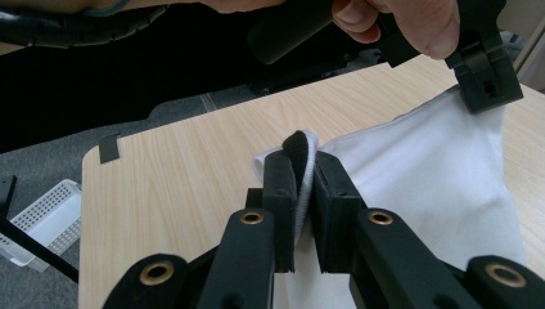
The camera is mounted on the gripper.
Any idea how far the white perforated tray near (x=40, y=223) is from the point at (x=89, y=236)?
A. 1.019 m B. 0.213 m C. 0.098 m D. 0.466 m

A

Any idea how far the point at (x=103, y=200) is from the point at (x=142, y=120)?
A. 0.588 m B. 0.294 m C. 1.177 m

C

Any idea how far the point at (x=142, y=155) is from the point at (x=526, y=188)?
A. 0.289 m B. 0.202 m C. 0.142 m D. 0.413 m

D

